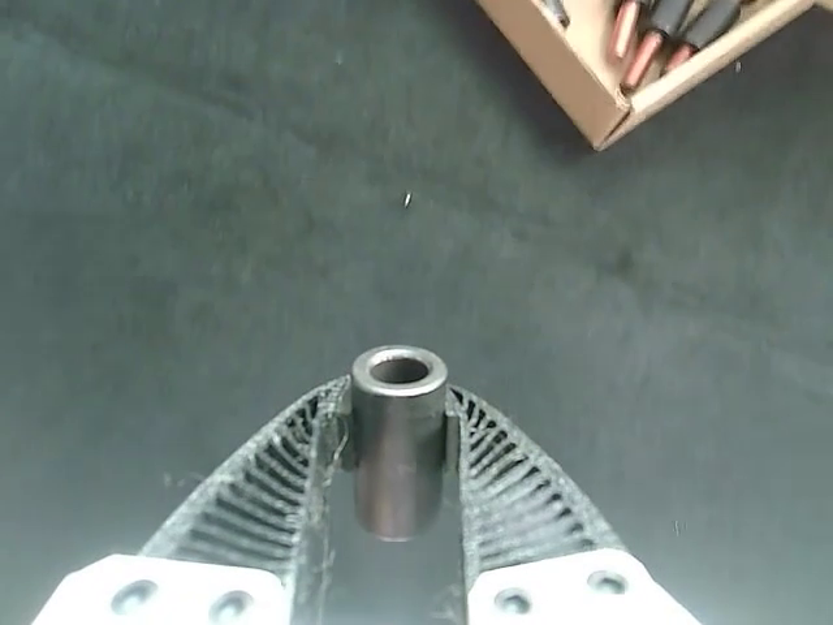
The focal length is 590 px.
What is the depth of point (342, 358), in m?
0.274
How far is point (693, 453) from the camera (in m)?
0.272
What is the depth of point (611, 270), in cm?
29.0
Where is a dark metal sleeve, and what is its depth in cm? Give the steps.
Position in the image: (397, 449)
Endpoints: (387, 539), (404, 347)
Apparent size = √((404 - 387)² + (539 - 347)²) = 193 px
Physical size ≈ 4.2 cm
Distance = focal length · physical size / apparent size = 590 · 4.2 / 193 = 12.8 cm
